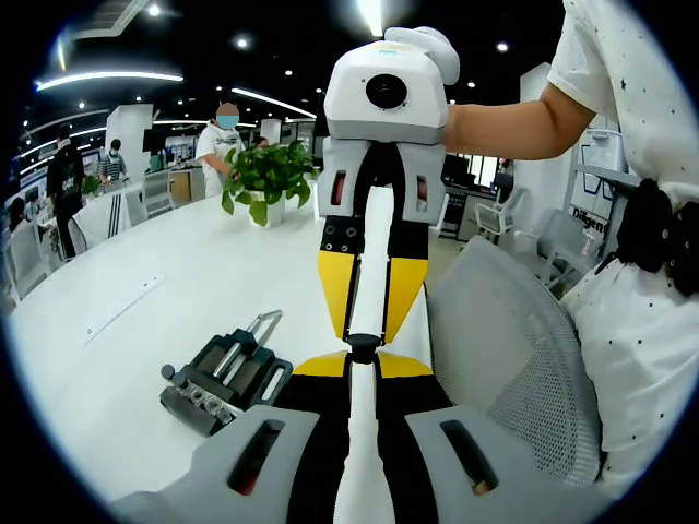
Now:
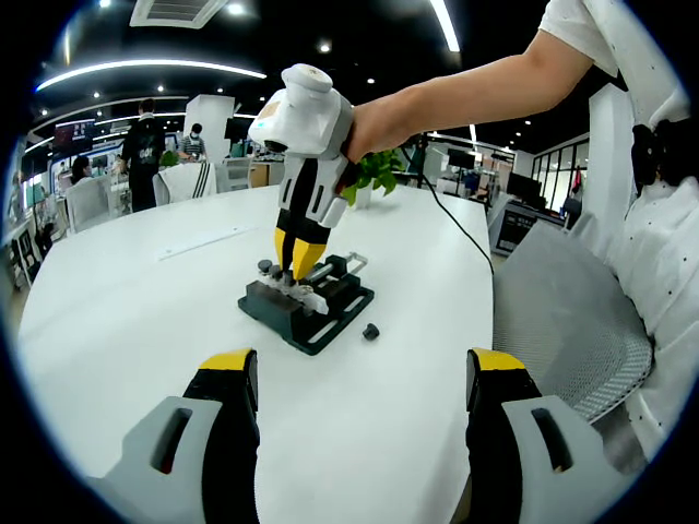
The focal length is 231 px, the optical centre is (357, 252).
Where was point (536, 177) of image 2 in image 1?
[462, 154]
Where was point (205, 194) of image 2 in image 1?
[121, 230]
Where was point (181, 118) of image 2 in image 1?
[103, 133]
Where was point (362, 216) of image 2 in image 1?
[276, 236]
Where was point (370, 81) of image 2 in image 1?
[288, 73]
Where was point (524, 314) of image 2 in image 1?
[468, 359]
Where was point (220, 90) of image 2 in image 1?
[138, 98]
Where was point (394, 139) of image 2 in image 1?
moved
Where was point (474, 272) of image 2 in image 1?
hidden
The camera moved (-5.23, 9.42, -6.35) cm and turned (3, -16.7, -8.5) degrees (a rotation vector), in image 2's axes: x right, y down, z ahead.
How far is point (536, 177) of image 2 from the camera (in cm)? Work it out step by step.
Match in image 1: (462, 154)
Lens distortion: too large to triangulate
Depth by eye ~ 495.4 cm
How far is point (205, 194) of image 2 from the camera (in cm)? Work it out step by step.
Match in image 1: (121, 230)
Lens distortion: too large to triangulate
Depth by eye ~ 95.9 cm
